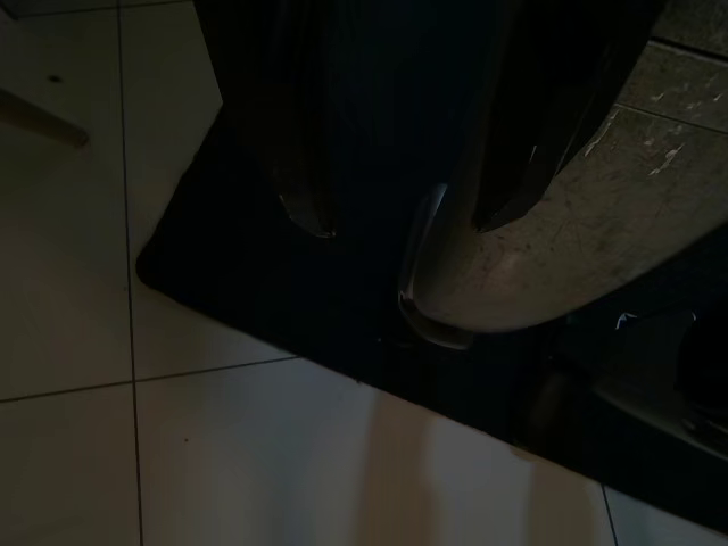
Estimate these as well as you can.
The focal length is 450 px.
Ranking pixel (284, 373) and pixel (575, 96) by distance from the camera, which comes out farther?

Pixel (284, 373)

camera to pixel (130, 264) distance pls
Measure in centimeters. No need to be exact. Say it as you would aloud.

Sixty-three centimetres

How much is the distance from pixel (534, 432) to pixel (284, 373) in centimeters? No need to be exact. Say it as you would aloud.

Thirty-four centimetres

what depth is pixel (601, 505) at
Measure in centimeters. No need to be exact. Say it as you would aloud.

Fifty-six centimetres

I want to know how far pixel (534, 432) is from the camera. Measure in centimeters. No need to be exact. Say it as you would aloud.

Fifty-nine centimetres

